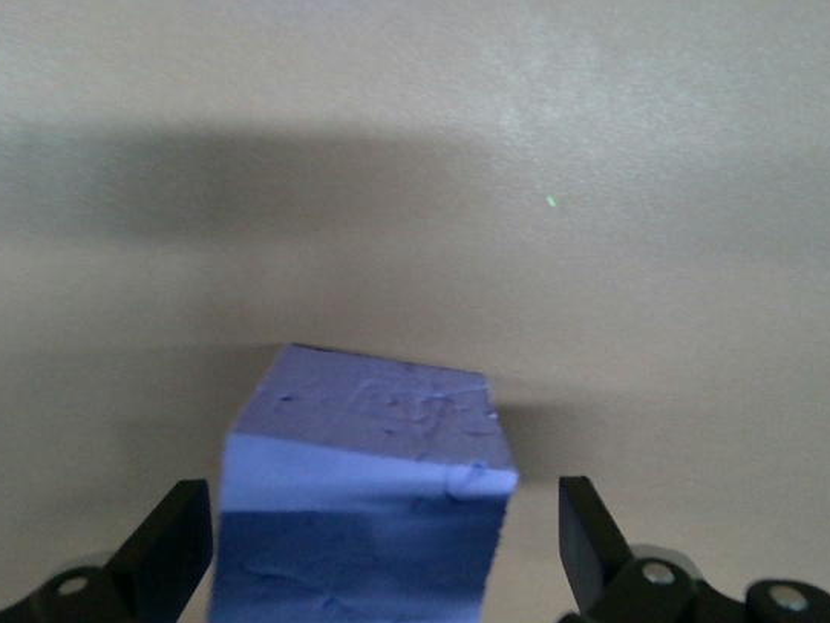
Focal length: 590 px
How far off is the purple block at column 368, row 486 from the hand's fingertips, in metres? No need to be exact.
0.04 metres
